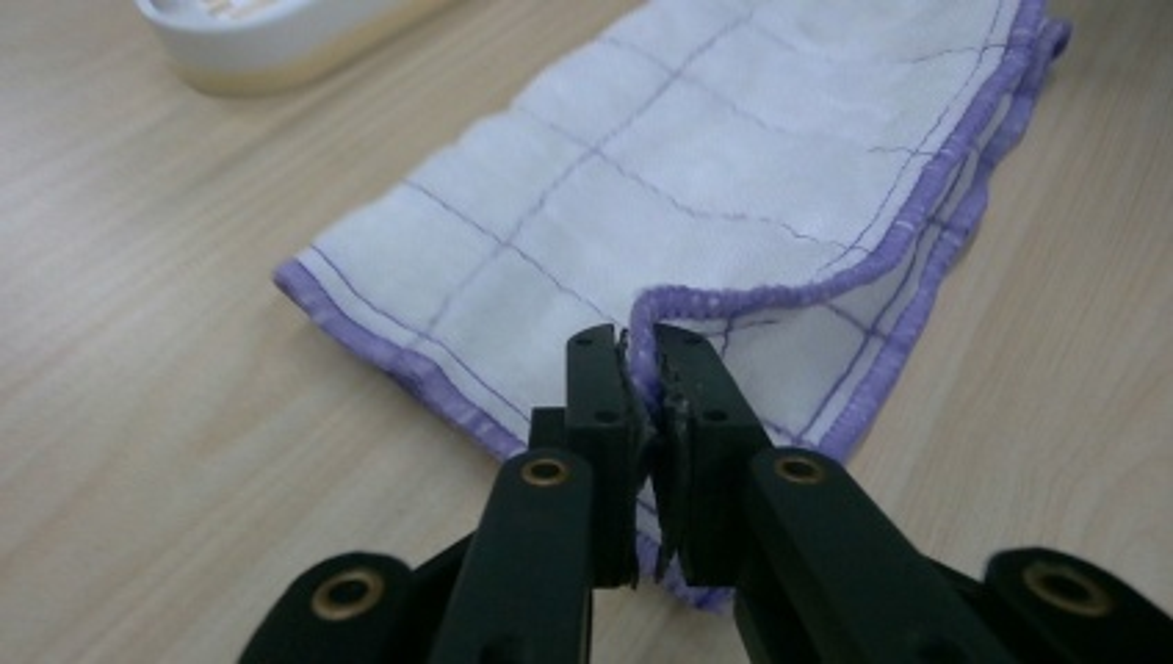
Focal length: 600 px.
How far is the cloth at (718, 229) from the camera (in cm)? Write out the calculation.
Physical size ≈ 18.4 cm
Edges: (330, 229), (975, 229)
Size in pixels = 975 - 330 = 645 px
Depth = focal length * physical size / size in pixels = 600 * 18.4 / 645 = 17.1 cm
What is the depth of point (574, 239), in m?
0.17
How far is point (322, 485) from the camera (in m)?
0.13
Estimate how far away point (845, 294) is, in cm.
15.3
